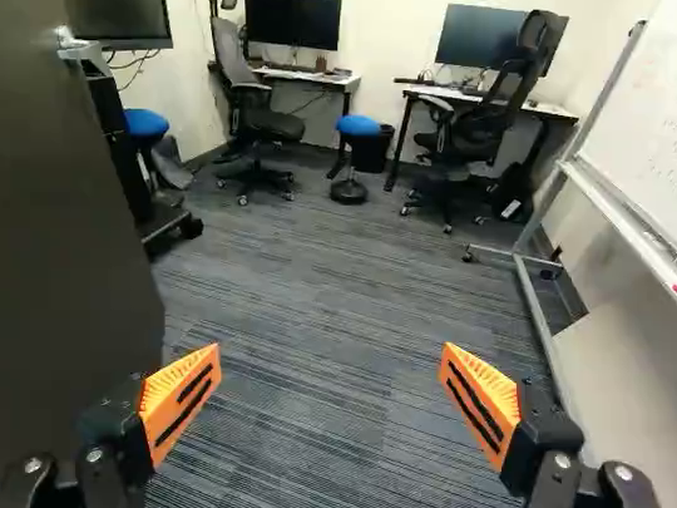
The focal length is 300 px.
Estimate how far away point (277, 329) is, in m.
1.365
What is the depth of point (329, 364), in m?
1.245
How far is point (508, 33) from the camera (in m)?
2.099
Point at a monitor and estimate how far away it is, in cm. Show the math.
Location: (295, 19)
Edge pixels: (246, 15), (339, 23)
Size in pixels = √((339 - 246)² + (23 - 15)²) = 93 px
Physical size ≈ 74.9 cm
Distance from the camera = focal length × physical size / size in pixels = 300 × 74.9 / 93 = 241.6 cm
